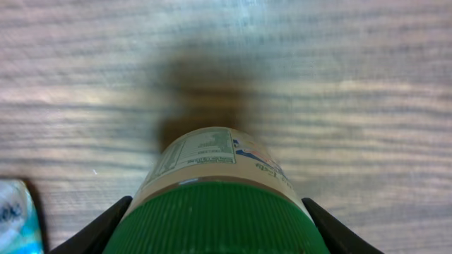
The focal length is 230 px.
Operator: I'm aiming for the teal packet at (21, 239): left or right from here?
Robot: For the teal packet at (21, 239), it's left.
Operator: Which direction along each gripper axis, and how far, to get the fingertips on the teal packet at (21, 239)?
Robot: Go 10.3 cm left, 2.9 cm down and 0.9 cm forward.
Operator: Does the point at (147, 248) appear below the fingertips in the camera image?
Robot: Yes.
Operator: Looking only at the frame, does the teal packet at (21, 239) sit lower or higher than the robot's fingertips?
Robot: In the frame, the teal packet at (21, 239) appears lower than the robot's fingertips.
